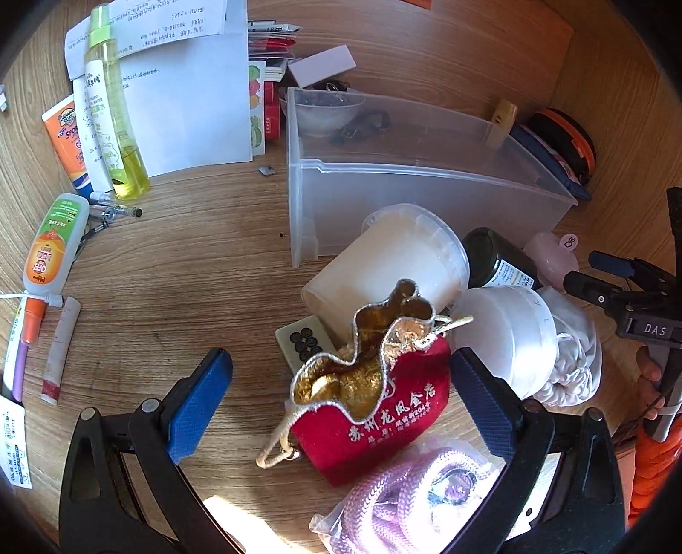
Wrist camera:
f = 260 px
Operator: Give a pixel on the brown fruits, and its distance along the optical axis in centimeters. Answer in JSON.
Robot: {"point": null, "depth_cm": null}
Operator: Estimate depth: pixel 420,256. Report lengths in centimeters. A rough figure will do. Answer in JSON.
Robot: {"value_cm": 11}
Operator: Estimate the distance that separates pixel 177,394 and the mahjong tile near 305,343. Report lengths in centimeters. A rough figure will do. Answer in JSON.
Robot: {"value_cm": 7}
